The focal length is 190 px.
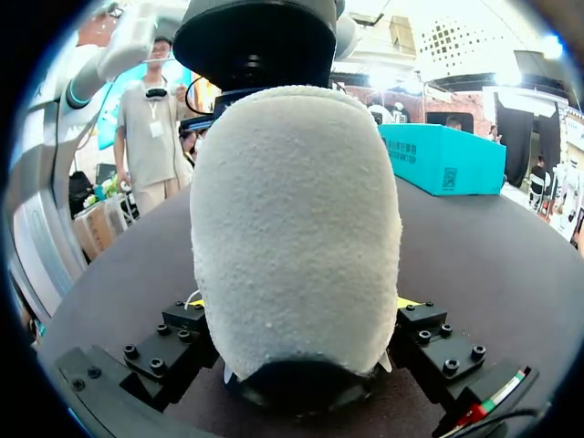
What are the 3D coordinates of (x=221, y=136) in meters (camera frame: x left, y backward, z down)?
(0.025, -0.050, -0.027)

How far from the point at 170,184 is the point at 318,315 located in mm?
1188

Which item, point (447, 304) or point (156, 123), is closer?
point (447, 304)

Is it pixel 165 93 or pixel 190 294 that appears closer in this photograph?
pixel 190 294

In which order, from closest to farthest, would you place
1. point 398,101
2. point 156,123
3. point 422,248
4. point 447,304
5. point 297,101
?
1. point 297,101
2. point 447,304
3. point 422,248
4. point 156,123
5. point 398,101

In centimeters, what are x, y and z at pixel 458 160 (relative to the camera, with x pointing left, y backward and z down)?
(-30.8, -27.9, -13.0)

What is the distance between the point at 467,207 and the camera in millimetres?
262

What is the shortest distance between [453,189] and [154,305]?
1.654 ft

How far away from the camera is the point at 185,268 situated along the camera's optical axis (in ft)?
0.569

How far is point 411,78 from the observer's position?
374.8 centimetres

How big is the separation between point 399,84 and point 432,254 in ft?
20.227

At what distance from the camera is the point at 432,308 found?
0.068 meters

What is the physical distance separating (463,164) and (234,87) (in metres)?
0.420

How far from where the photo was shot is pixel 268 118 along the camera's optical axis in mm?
48

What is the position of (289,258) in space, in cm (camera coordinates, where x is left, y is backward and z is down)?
(0.4, -4.8, 0.9)

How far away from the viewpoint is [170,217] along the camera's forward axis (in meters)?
0.311

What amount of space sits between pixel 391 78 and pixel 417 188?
19.618 feet

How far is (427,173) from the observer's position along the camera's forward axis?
0.325 meters

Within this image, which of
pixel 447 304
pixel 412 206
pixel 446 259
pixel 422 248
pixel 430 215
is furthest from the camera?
pixel 412 206

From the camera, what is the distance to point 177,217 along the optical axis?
30.8 cm

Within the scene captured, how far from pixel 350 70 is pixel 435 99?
263.5 centimetres

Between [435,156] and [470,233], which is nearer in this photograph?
[470,233]

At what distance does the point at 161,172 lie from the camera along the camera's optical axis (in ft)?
2.675
